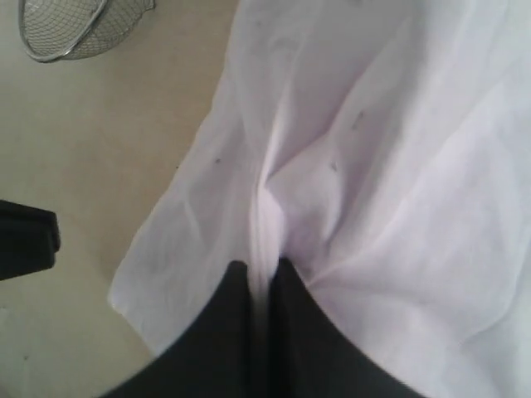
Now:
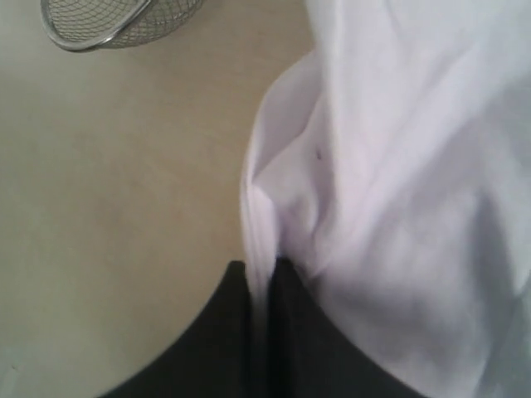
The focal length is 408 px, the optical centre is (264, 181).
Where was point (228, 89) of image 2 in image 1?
[156, 85]
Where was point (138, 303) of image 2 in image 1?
[96, 242]
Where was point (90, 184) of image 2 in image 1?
[61, 162]
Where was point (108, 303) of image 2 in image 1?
[75, 247]
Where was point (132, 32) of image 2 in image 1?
[85, 46]
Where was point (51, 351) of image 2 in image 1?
[34, 289]
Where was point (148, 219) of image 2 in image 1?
[103, 182]
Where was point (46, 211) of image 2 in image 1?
[27, 186]
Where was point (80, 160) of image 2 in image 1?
[53, 144]
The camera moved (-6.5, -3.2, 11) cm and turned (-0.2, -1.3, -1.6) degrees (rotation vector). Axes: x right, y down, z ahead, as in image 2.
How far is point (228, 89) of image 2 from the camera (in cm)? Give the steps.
Match in image 1: (156, 85)
Lens distortion: small
With the camera's turn undone = (156, 85) rotated by (0.2, 1.3, 1.6) degrees = (168, 81)
Disparity in x = 168 − 228 = -60 px
Pixels from centre = 168 − 264 = -96 px
Depth = (focal length × move right − pixels from centre × move ahead) / disparity = (408 × (-6.5) − (-96) × 11) / (-60) = (-2652 − (-1056)) / (-60) = -1596 / (-60) = 26.6 cm
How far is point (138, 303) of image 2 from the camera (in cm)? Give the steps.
Match in image 1: (96, 242)
Lens distortion: small
With the camera's turn undone = (96, 242) rotated by (0.2, 1.3, 1.6) degrees = (105, 235)
Disparity in y = 235 − 303 = -68 px
Pixels from centre = 235 − 181 = 54 px
Depth = (focal length × move down − pixels from centre × move ahead) / disparity = (408 × (-3.2) − 54 × 11) / (-68) = (-1305.6 − 594) / (-68) = -1899.6 / (-68) = 27.9 cm
